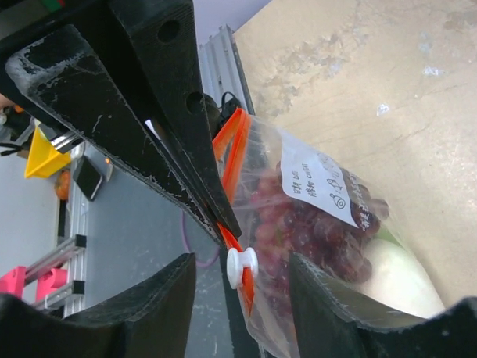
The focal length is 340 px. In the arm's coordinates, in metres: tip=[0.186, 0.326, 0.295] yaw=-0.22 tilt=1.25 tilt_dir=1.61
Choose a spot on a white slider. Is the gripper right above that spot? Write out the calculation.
White slider: pixel (242, 260)
Where the gripper would land: (408, 296)
Offset right in the image ≈ -0.010 m
Offset up in the image ≈ 0.002 m
Image right, in the arm's axes = (cos(yaw), sin(yaw)) = (cos(-0.22), sin(-0.22)) = (0.976, -0.218)
Image up, in the arm's axes = (-sin(yaw), cos(yaw)) = (0.218, 0.976)
Move = offset right × image right + offset up × image up = -0.010 × (0.976, -0.218) + 0.002 × (0.218, 0.976) = (-0.009, 0.004) m
New position = tip + move = (0.186, 0.326) + (-0.009, 0.004) = (0.177, 0.330) m
Distance to move = √((-0.009)² + 0.004²) = 0.010 m
Lined up (within 0.02 m)? 0.010 < 0.02, so yes
